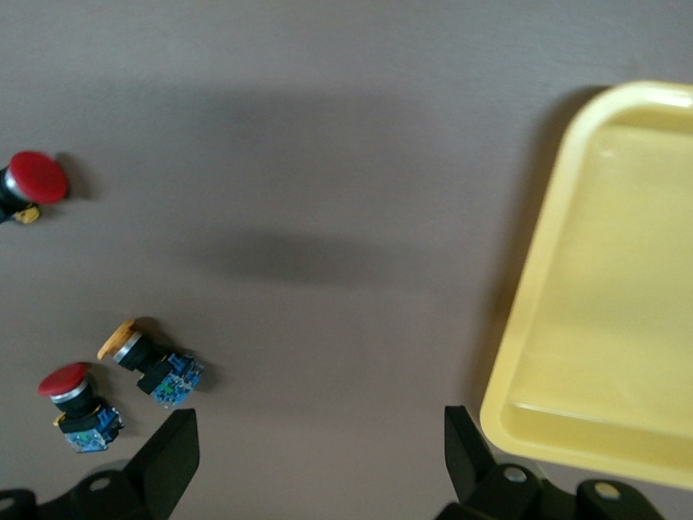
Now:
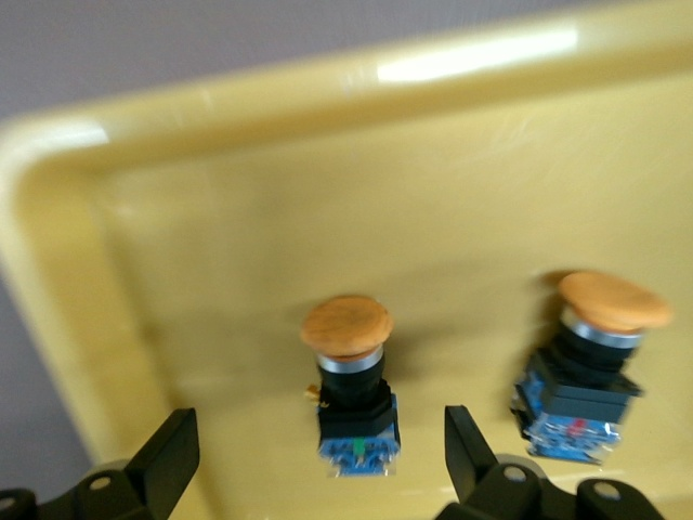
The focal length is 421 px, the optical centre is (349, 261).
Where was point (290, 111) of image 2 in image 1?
out of view
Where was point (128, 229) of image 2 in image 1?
[601, 163]
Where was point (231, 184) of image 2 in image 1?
out of view
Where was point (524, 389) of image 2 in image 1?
out of view
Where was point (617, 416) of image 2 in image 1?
out of view
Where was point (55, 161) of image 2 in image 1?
[637, 108]
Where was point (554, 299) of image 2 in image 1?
out of view
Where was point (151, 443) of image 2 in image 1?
on the gripper
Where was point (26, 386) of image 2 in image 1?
[444, 249]
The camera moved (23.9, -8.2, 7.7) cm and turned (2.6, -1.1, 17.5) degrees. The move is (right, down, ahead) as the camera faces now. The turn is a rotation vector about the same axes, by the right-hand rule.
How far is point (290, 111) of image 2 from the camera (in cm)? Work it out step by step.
In image 1: out of view, so can't triangulate
Estimated depth ≈ 14.5 cm
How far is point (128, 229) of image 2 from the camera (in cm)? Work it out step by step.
In image 1: (601, 163)
Lens distortion: small
Without the rotation = (601, 163) rotated by (-2.6, 1.1, -17.5) degrees = (570, 110)
Shift in x = 570 - 128 = 442 px
Pixels from centre = 570 - 349 = 221 px
Depth = (focal length × move right - pixels from centre × move ahead) / shift = (421 × 23.9 - 221 × 7.7) / 442 = (10061.9 - 1701.7) / 442 = 8360.2 / 442 = 18.9 cm
